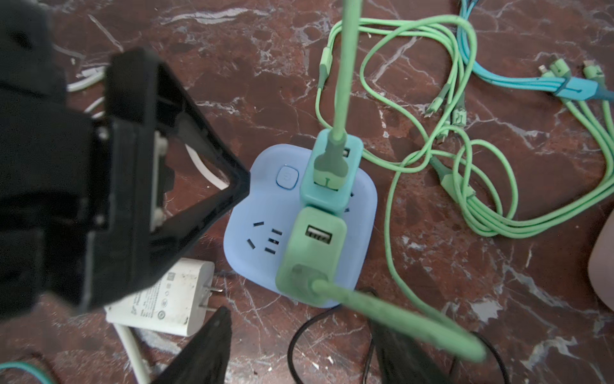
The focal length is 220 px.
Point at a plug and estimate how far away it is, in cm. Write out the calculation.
Pixel: (310, 261)
Opposite edges: (286, 247), (337, 265)
Size in the image = sqrt((337 - 286)^2 + (265 - 247)^2) = 54 px
True size ≈ 2.5 cm
Distance from the camera = focal length * true size / size in the image = 220 * 2.5 / 54 = 10.2 cm
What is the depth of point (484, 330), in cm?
15.7
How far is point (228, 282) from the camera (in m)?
0.175
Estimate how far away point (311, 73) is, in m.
0.221
